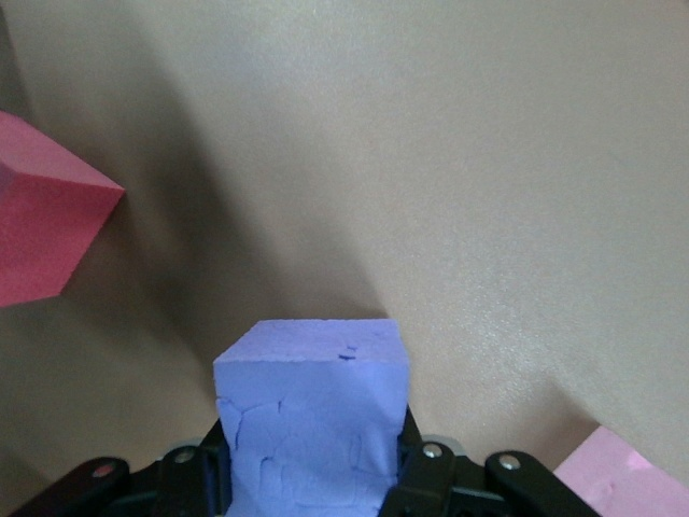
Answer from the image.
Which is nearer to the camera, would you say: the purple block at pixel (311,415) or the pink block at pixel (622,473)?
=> The purple block
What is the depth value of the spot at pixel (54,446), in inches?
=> 7.6 inches
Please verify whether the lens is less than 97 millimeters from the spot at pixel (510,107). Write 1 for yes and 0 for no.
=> 0
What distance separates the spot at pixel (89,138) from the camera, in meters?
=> 0.186 meters
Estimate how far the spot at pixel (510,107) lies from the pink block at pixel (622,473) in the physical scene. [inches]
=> 6.1 inches
